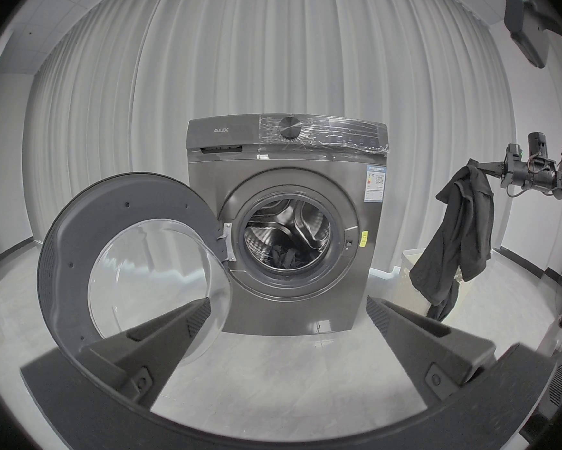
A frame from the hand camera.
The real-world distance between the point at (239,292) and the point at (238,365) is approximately 311 mm.
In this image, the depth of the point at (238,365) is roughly 540 mm.
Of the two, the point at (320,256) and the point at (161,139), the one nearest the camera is the point at (320,256).
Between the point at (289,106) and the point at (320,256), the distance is 826 mm.
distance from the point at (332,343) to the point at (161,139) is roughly 1342 mm
